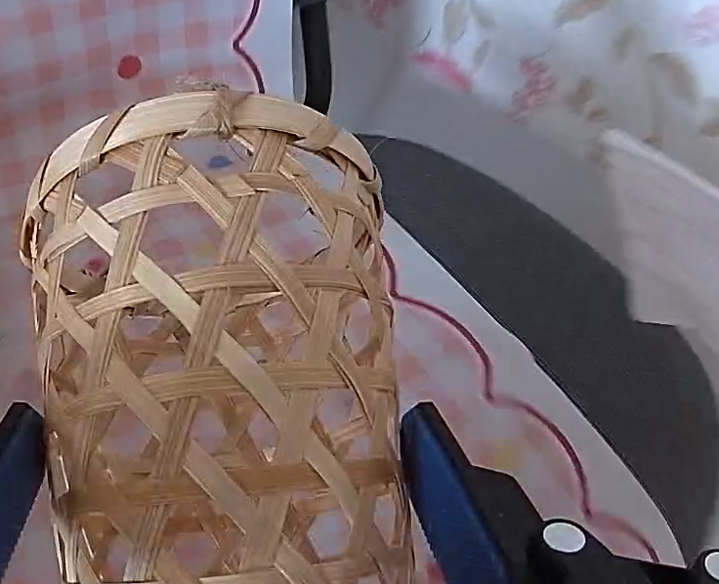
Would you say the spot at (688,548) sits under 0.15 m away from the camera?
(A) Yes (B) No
(B)

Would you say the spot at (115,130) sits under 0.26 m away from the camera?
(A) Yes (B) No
(A)

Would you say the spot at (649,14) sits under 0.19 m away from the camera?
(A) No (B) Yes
(A)

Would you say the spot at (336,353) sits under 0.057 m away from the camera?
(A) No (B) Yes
(A)

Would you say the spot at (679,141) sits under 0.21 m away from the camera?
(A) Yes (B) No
(B)

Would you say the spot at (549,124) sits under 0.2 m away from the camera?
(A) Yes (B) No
(B)

